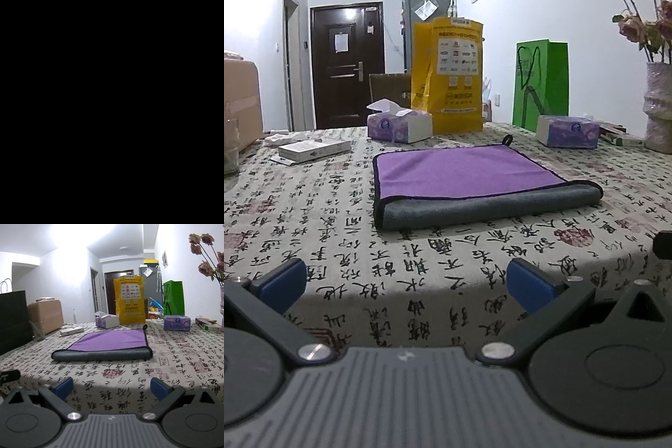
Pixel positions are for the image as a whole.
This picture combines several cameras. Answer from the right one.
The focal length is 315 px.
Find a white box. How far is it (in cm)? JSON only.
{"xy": [313, 150], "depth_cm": 60.5}
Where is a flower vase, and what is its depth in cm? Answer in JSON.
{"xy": [663, 106], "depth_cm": 59.0}
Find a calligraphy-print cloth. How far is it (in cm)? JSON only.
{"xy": [283, 223], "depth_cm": 34.6}
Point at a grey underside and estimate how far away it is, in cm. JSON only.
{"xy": [486, 208], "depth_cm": 34.0}
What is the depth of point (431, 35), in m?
0.745
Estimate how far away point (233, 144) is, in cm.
53.7
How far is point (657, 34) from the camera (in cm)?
53.9
